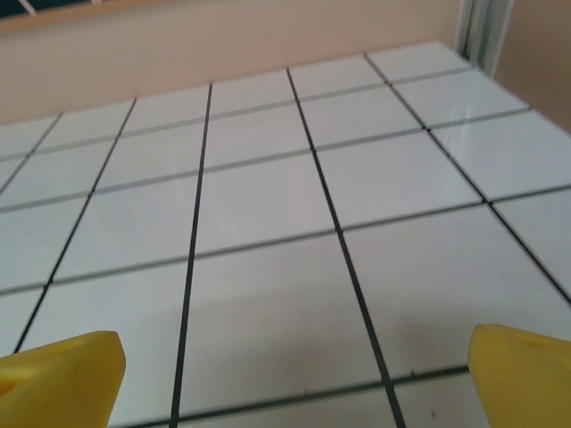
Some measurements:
As far as I can tell, the spot at <320, 185> is 27 cm from the camera.
The estimated depth of the spot at <212, 64> from the camera is 44 cm.
The range offset of the spot at <301, 130> beyond the spot at <542, 254> is 14 cm.
The Euclidean distance from the spot at <542, 254> to the spot at <451, 146> measures 12 cm.
Of the spot at <423, 15> and the spot at <451, 146>, the shallower in depth is the spot at <451, 146>.
The z-distance from the camera to the spot at <458, 83> is 36 cm.
